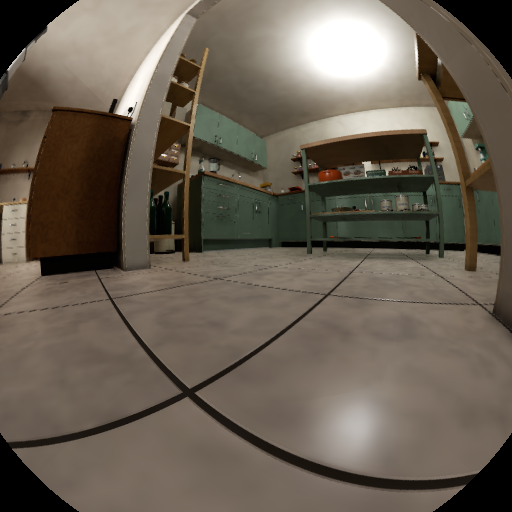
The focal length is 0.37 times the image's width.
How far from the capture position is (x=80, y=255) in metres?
0.571

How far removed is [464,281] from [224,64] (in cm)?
301.9

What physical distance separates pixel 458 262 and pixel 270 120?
3.687 m

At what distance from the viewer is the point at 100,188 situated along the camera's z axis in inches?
23.45

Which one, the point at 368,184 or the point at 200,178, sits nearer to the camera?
the point at 368,184

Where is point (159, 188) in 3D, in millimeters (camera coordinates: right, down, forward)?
(-680, -476, 1144)

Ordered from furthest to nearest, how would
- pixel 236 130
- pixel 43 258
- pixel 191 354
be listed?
pixel 236 130 > pixel 43 258 > pixel 191 354

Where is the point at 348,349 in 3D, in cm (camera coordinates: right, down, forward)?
(8.3, 8.4, 14.0)

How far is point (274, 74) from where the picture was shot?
5.719ft

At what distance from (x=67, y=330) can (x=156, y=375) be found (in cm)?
15.8

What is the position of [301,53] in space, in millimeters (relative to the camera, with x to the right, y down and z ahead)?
(566, -2518, 1293)

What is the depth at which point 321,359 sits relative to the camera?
13.2 cm

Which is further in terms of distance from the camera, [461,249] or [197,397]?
[461,249]

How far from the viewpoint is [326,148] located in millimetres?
1276

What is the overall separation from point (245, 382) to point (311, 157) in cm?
175.2

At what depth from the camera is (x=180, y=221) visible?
221.6 centimetres

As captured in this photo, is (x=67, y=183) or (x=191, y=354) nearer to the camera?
(x=191, y=354)

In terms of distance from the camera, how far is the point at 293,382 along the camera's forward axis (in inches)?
4.24

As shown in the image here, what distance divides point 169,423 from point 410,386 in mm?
153

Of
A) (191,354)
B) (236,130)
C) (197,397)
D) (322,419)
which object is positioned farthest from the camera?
(236,130)

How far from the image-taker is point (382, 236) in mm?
2077

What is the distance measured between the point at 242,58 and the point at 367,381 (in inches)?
115.41

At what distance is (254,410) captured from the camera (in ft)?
0.273
